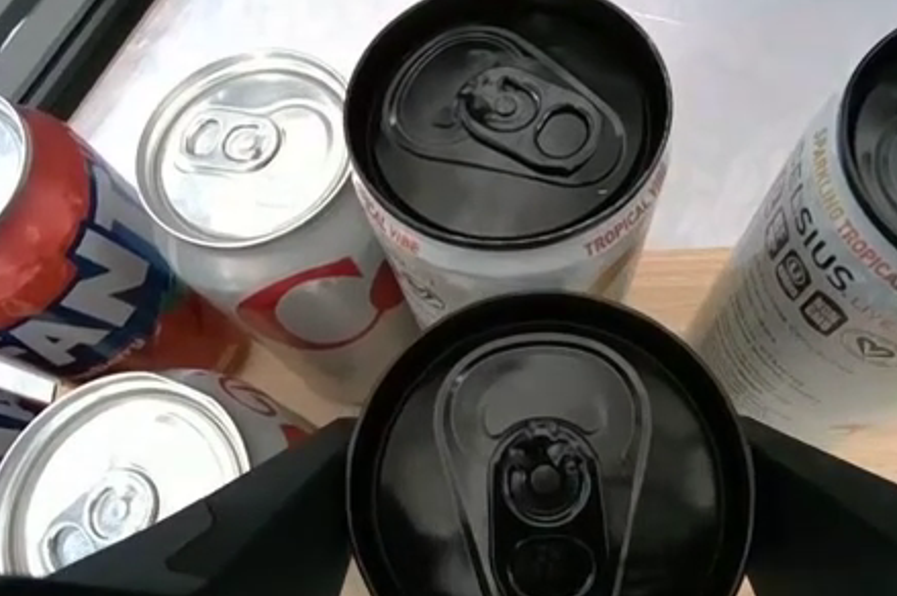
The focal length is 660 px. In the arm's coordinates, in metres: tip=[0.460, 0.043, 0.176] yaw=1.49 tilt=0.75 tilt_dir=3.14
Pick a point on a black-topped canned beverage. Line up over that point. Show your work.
Black-topped canned beverage: pixel (552, 497)
Where the gripper would land: (534, 444)
Offset right in the picture ≈ 0.001 m
Offset up in the picture ≈ -0.012 m
Picture right, in the arm's axes = (cos(yaw), sin(yaw)) = (cos(1.49), sin(1.49)) = (0.081, 0.997)
Picture up, in the arm's axes = (-sin(yaw), cos(yaw)) = (-0.997, 0.081)
Move = offset right · picture right + offset up · picture up = 0.001 · (0.081, 0.997) + (-0.012) · (-0.997, 0.081) = (0.012, 0.000) m
Goal = tip + move = (0.460, 0.043) + (0.012, 0.000) = (0.472, 0.043) m
Distance to move = √(0.012² + 0.000²) = 0.012 m
Lined up before moving (within 0.02 m)? 0.012 < 0.02, so yes
